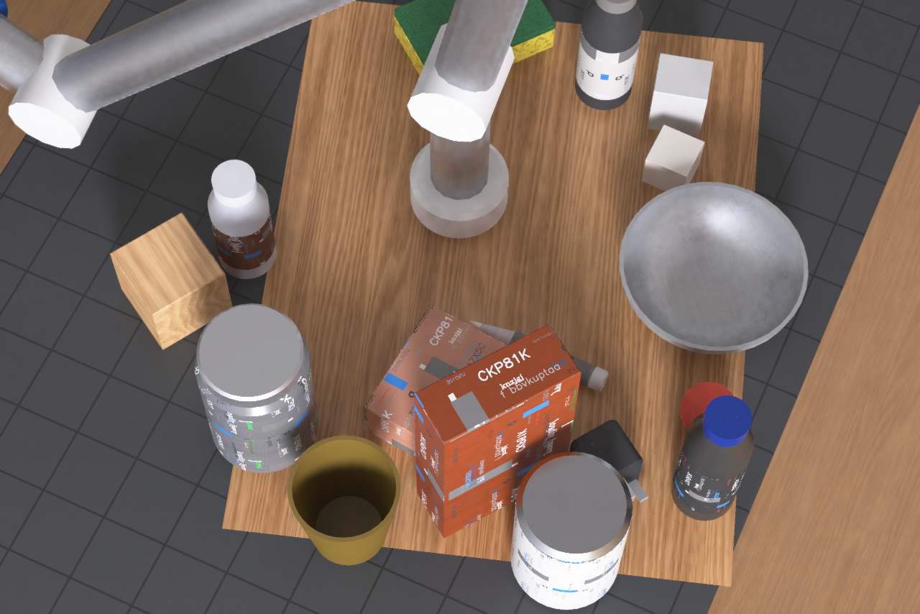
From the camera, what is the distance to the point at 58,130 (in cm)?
140.5

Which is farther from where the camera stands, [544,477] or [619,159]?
[619,159]

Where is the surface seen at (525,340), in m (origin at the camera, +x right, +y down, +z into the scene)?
(0.040, 0.021, 1.242)

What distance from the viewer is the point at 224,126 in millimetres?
1511

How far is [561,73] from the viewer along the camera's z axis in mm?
1533

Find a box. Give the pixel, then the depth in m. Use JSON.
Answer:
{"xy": [492, 427], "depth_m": 1.233}

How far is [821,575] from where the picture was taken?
2.350m

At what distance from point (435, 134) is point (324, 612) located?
330 mm

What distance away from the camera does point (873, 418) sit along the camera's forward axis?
243.6 cm

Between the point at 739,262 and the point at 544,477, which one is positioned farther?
the point at 739,262

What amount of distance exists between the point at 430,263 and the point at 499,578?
0.798ft

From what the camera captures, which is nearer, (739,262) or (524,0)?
(524,0)

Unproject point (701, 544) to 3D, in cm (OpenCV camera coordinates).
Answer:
(16.5, 16.2, 137.2)

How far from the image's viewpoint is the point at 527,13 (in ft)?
4.984

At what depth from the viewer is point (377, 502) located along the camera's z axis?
1367 millimetres

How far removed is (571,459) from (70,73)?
1.431 feet

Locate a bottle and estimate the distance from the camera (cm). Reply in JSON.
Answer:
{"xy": [714, 459], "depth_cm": 128.8}

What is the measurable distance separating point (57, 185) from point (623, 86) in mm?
427

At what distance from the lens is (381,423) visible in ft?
4.511
